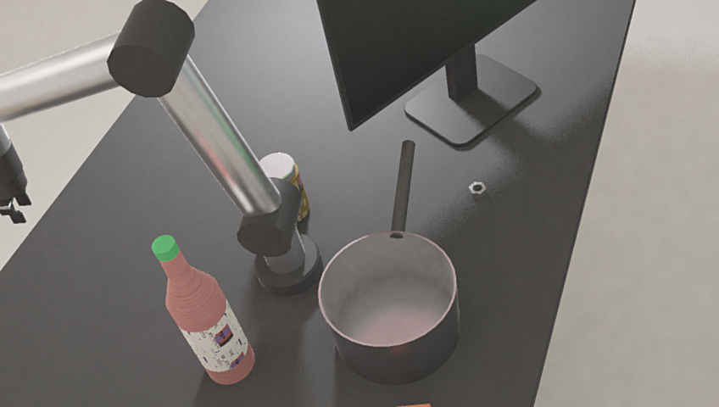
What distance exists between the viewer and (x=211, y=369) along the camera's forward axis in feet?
3.852

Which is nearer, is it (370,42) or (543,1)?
(370,42)

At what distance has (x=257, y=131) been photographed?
1.571 metres

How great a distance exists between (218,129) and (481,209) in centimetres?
50.0

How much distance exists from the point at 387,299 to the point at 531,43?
0.667 m

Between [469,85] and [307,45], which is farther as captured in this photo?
[307,45]

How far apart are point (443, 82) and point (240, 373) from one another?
703 mm

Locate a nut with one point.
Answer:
(477,186)

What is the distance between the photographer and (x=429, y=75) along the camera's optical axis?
139.7 cm

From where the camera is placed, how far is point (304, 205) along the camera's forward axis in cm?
138.2

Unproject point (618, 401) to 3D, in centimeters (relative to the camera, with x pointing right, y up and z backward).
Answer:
(67.5, -51.6, -206.2)

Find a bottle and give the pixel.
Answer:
(203, 316)

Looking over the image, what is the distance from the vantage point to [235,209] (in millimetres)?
1441

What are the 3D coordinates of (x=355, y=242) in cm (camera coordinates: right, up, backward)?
(-0.6, -5.8, -119.6)

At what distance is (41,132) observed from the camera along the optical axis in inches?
125.90

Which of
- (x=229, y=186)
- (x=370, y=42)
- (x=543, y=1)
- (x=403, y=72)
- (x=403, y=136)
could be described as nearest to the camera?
(x=229, y=186)

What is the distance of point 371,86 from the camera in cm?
131.2

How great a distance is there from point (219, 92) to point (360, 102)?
46.8 centimetres

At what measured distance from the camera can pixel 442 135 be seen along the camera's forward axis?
1.463m
